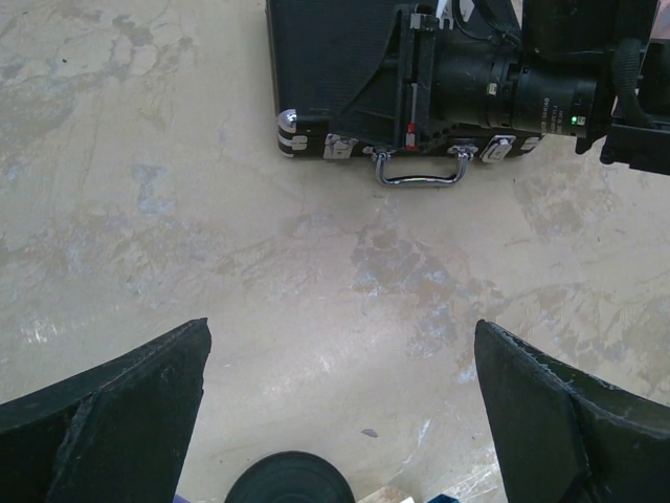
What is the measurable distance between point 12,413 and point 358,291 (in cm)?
37.0

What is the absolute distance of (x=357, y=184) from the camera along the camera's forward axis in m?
0.48

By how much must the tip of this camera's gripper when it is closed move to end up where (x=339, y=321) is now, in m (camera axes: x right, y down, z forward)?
(0.003, 0.040, 0.279)

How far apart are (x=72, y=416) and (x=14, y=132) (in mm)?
464

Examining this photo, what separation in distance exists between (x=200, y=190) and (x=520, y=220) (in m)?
0.35

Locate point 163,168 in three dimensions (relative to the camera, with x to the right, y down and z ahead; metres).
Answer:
(-0.167, -0.081, 0.452)

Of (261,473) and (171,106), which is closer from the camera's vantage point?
(261,473)

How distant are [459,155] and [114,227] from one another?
1.149 ft

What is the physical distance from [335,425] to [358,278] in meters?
0.14

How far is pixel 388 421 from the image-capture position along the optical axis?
1.317 ft

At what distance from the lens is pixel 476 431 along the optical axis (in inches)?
16.16

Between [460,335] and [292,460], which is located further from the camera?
[460,335]

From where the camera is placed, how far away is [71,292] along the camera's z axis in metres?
0.40

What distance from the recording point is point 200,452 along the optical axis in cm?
37.0

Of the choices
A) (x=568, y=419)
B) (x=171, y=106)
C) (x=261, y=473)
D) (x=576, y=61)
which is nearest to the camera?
(x=568, y=419)

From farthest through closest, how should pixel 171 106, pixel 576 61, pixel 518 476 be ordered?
pixel 171 106 → pixel 576 61 → pixel 518 476

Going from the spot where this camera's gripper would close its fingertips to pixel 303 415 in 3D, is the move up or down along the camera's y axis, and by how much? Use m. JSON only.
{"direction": "down", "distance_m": 0.117}

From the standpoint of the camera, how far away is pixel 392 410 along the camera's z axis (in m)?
0.41

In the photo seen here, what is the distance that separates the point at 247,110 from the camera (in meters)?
0.49

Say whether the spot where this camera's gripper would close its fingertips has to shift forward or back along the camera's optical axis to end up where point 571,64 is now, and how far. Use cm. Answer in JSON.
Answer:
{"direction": "forward", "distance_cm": 11.3}

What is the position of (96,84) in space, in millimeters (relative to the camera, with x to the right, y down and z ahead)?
(-242, -170, 473)

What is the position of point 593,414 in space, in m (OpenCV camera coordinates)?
(0.043, 0.027, 0.071)

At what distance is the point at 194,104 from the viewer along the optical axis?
48.4 centimetres

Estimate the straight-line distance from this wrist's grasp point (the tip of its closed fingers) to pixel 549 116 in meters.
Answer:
0.22

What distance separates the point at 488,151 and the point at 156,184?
0.35 m

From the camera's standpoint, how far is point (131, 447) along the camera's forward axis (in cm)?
9.8
